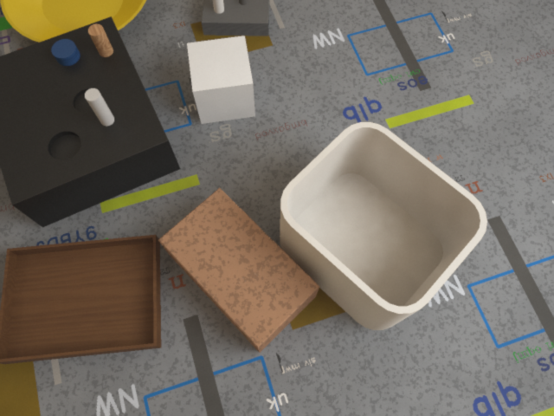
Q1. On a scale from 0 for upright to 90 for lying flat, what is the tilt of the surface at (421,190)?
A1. approx. 0 degrees

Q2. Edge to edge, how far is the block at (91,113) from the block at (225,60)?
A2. approx. 1.4 inches

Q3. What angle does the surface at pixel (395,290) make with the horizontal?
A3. approx. 0 degrees

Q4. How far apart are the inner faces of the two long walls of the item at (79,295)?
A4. approx. 3.3 inches

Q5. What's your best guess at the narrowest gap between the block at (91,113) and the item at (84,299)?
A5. approx. 0.8 inches

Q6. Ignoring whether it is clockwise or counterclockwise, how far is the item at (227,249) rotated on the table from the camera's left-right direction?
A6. approx. 46 degrees

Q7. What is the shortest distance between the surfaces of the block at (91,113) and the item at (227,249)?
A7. approx. 2.1 inches

